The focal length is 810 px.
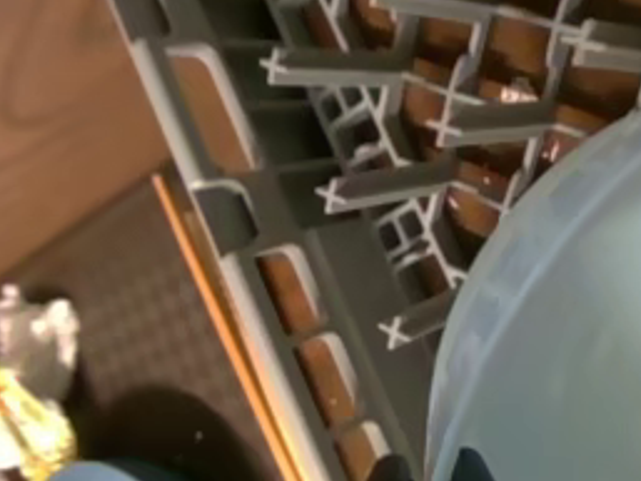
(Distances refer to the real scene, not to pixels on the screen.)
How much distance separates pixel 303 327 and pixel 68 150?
0.908 feet

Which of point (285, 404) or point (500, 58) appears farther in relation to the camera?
point (500, 58)

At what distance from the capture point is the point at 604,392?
132 mm

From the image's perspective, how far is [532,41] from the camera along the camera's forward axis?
327mm

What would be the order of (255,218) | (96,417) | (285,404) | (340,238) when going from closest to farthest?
(285,404) → (255,218) → (340,238) → (96,417)

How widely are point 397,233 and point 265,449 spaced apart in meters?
0.166

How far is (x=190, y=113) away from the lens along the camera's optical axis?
33.4 centimetres

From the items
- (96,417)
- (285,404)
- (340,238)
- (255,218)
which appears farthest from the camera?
(96,417)

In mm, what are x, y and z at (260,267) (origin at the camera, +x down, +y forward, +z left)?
(11, 337, 23)

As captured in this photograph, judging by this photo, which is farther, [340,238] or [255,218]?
[340,238]

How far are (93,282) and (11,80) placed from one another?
15.2cm

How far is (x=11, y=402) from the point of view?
0.557m

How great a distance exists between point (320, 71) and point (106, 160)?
245 mm

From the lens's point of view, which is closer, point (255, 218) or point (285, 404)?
point (285, 404)

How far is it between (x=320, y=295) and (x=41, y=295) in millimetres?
302

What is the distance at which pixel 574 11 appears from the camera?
30.5cm

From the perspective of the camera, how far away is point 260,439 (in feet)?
1.529

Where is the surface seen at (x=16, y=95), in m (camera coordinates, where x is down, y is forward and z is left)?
(-0.098, 0.571, 0.203)

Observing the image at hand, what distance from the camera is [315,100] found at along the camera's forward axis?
0.389 meters

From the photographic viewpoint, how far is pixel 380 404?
1.111ft

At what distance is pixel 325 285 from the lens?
1.138 ft

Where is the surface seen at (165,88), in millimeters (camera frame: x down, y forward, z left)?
(-61, 332, 61)

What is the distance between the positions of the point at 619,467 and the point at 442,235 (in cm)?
22.7
